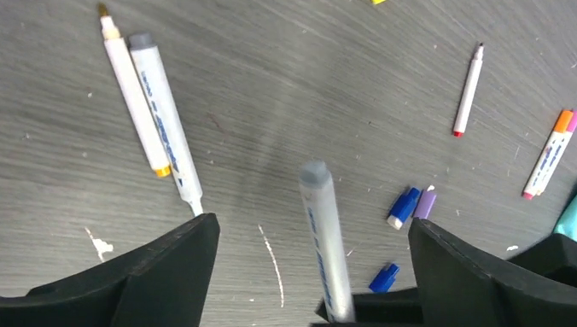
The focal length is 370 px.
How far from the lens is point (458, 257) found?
0.093 metres

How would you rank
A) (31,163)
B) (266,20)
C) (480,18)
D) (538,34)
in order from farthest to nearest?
1. (538,34)
2. (480,18)
3. (266,20)
4. (31,163)

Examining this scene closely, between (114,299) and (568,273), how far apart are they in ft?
0.498

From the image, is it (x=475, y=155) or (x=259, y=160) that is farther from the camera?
(x=475, y=155)

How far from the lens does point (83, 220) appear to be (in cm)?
20.2

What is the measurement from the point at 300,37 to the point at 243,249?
0.146 meters

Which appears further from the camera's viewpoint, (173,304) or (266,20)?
(266,20)

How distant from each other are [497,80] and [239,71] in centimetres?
27.4

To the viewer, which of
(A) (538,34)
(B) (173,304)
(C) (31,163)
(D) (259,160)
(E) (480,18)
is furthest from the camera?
(A) (538,34)

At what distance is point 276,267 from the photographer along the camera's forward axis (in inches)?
10.88

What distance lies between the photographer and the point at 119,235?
21.3cm

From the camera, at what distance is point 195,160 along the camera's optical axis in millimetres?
225

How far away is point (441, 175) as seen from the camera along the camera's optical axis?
352 mm

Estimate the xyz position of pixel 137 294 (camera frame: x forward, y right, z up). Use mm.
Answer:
(86, -35, -30)

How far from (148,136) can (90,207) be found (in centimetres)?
5.0

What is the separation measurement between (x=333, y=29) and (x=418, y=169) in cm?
15.4

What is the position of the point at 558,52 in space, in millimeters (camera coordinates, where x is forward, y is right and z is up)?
(403, 310, 128)

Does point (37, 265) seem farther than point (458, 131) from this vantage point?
No

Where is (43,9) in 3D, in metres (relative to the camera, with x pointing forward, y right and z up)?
(0.172, -0.107, 0.067)

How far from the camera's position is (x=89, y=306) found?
0.069 metres

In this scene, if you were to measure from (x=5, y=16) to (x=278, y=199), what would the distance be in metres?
0.170

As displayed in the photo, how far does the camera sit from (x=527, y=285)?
0.234 feet

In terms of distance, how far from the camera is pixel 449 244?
10.3cm
